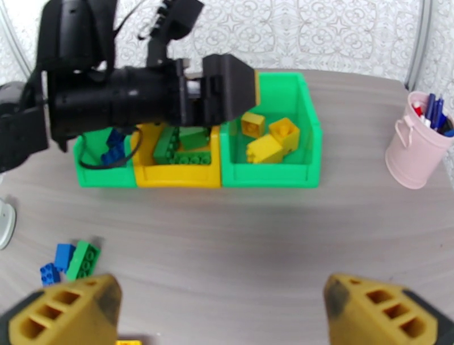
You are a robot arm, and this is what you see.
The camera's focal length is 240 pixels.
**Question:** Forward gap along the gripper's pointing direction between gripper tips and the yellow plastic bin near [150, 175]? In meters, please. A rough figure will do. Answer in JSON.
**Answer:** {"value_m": 0.22}

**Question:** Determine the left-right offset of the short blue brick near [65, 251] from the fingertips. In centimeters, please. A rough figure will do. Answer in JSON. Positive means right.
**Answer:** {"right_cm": -23}

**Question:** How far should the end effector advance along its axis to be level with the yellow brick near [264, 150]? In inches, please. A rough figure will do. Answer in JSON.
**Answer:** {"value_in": 9}

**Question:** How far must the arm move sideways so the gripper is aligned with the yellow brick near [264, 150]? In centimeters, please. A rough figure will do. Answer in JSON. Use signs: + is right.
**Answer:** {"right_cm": 5}

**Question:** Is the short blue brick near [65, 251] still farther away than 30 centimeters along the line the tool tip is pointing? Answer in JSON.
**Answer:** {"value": false}

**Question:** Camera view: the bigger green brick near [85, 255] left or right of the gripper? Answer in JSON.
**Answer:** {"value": "left"}

